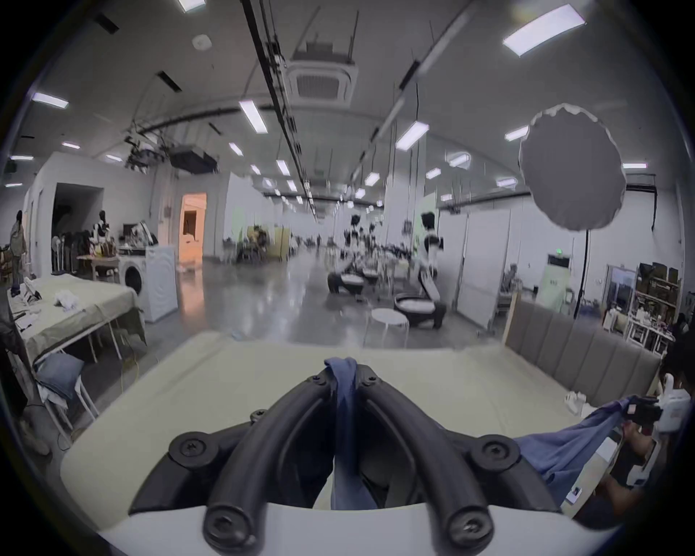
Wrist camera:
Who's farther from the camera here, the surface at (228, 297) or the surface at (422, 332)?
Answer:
surface at (228, 297)
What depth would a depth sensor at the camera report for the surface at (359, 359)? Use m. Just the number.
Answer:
0.97
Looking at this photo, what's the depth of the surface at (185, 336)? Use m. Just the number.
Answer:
1.62
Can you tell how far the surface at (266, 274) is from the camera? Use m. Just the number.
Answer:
5.24
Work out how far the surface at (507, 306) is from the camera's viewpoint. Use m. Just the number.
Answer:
3.44
